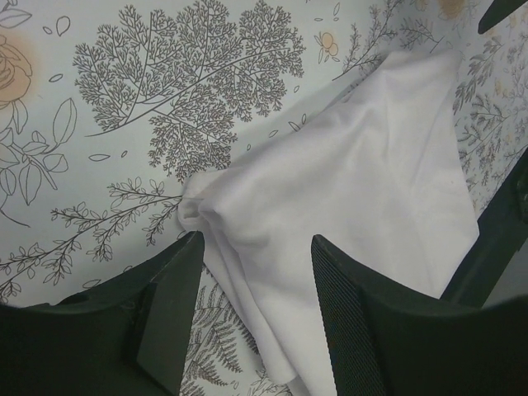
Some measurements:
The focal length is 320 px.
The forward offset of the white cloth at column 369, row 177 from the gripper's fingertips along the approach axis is 68 millimetres.
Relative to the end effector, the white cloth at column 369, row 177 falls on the right.
